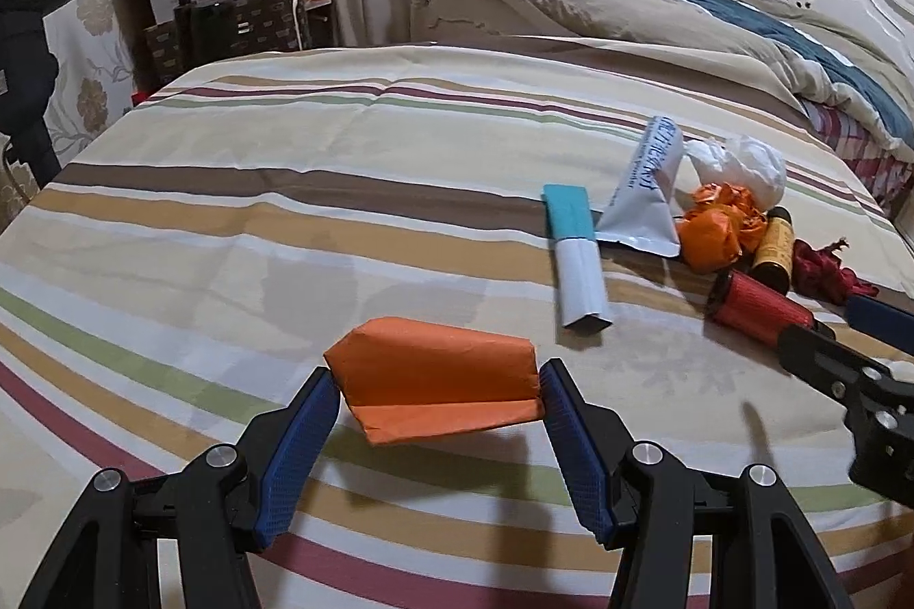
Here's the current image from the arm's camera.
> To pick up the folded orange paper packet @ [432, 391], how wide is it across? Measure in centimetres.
Roughly 3.1 centimetres
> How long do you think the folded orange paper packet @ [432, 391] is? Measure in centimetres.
Roughly 5.5 centimetres
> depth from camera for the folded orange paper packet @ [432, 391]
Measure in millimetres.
Roughly 111 millimetres
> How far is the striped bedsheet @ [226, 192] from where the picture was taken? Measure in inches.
Roughly 8.9 inches
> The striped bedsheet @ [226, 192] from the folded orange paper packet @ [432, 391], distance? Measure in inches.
Roughly 7.3 inches
